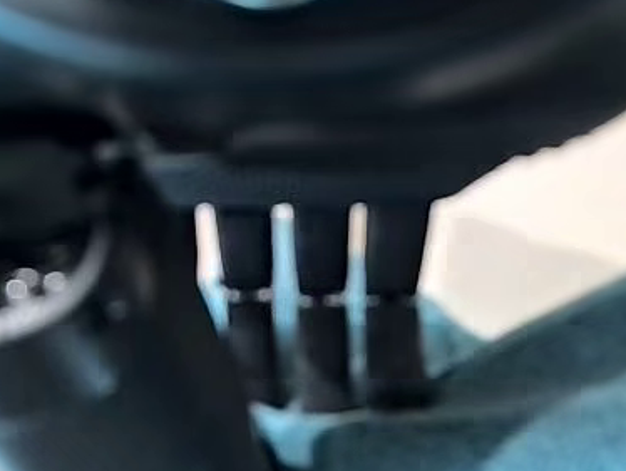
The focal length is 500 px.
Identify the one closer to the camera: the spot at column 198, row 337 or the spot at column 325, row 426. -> spot at column 198, row 337
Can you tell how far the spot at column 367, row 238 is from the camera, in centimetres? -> 11.4
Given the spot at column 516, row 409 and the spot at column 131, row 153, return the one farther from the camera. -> spot at column 516, row 409
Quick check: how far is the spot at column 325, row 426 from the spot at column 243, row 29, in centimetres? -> 9.7
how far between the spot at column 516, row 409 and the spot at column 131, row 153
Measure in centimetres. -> 9.5
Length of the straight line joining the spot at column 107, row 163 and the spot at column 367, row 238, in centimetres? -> 6.3
